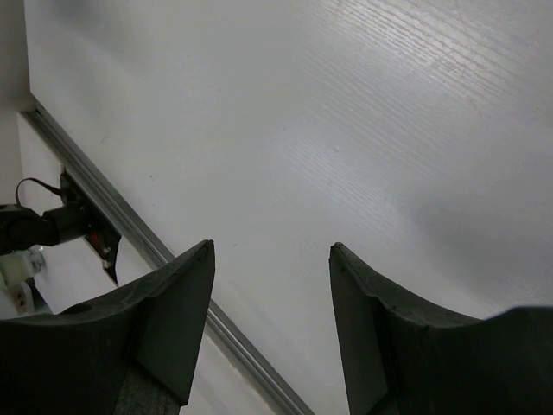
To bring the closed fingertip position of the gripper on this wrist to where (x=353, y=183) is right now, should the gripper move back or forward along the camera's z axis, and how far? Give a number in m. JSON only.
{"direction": "forward", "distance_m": 0.127}

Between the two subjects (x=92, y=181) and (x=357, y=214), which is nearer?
(x=357, y=214)

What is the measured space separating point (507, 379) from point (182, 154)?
0.402m

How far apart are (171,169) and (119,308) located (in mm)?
372

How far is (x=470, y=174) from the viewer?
0.221m

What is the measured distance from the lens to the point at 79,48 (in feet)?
1.584

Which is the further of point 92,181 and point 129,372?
point 92,181

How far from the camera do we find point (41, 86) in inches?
23.72

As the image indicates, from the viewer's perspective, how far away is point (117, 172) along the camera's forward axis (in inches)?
20.26

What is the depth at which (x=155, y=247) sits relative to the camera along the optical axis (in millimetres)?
509

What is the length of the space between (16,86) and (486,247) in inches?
32.59

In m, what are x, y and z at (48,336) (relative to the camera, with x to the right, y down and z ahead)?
(-0.032, 0.018, 0.046)

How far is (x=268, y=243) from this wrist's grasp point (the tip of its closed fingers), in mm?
209

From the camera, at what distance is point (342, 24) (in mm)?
245

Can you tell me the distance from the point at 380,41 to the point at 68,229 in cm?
57.1

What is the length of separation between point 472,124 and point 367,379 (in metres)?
0.190

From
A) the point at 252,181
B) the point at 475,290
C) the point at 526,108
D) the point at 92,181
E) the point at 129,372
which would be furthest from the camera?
the point at 92,181

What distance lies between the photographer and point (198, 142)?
379 mm

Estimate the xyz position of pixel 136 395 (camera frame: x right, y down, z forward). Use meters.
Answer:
(-0.033, 0.042, 0.074)

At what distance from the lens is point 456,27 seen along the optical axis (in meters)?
0.203

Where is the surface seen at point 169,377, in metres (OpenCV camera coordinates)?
(-0.032, 0.048, 0.093)

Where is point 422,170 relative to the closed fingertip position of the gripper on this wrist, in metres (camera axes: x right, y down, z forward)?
(0.104, -0.043, 0.090)

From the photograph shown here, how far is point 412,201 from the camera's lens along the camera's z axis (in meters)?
0.250

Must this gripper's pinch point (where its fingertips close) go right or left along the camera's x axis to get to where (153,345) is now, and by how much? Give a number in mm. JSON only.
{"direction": "left", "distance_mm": 26}

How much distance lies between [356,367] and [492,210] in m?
0.176

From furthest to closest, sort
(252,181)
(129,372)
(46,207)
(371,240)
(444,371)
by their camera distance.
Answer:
(46,207) → (252,181) → (371,240) → (129,372) → (444,371)
